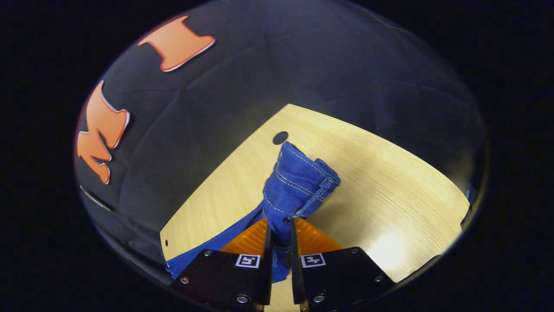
Prompt: Please verify whether the lens is less than 100 centimeters from point (325, 104). (Y/N)
Response: Y.

Prompt: Please verify whether the lens is less than 17 centimeters from point (301, 111). (Y/N)
Response: N.

Prompt: Please verify whether the lens is less than 13 centimeters from point (219, 72). (Y/N)
Response: N.

Prompt: Please verify whether the lens is less than 63 centimeters from point (183, 98). (Y/N)
Response: Y.

Prompt: Please verify whether the lens is less than 72 centimeters from point (199, 144). (Y/N)
Response: Y.

Prompt: Please verify whether the lens is less than 60 centimeters from point (197, 77). (Y/N)
Response: Y.

Prompt: Depth of point (244, 92) from the viewer? [centimeters]
Response: About 36 centimeters.

